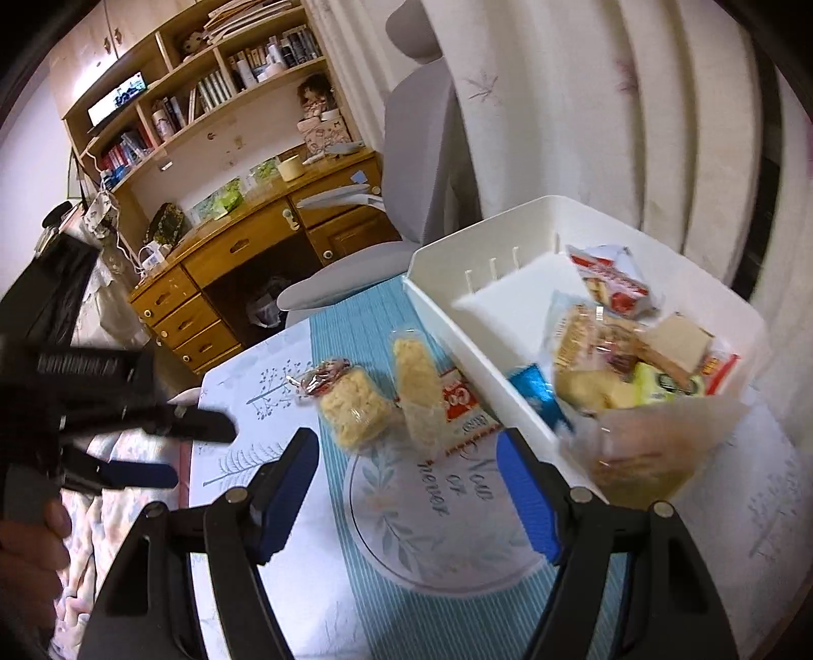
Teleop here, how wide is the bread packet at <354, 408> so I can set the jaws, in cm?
Roughly 6 cm.
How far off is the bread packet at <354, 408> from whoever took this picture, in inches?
Roughly 11 in.
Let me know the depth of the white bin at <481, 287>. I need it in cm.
Roughly 38 cm.
